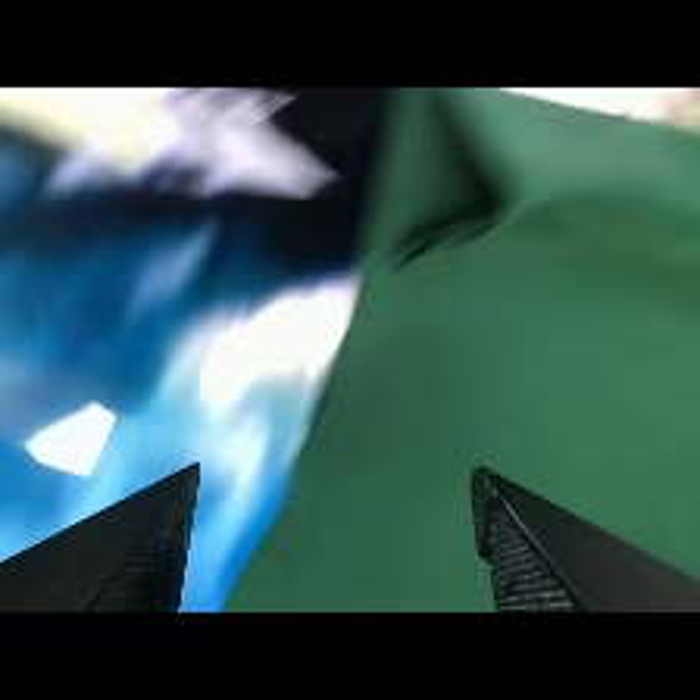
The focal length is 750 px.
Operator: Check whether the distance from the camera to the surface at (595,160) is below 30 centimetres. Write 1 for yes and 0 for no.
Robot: 0
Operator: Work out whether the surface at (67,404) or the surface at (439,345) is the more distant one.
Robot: The surface at (439,345).
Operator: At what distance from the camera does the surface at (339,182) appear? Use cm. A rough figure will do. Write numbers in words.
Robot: Thirty-two centimetres.
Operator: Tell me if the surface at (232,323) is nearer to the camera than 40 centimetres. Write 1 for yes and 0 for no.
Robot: 1
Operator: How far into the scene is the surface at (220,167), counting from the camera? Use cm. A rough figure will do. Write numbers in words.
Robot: Thirty centimetres.
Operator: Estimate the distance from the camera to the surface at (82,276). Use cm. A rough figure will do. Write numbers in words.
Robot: Twenty-nine centimetres.
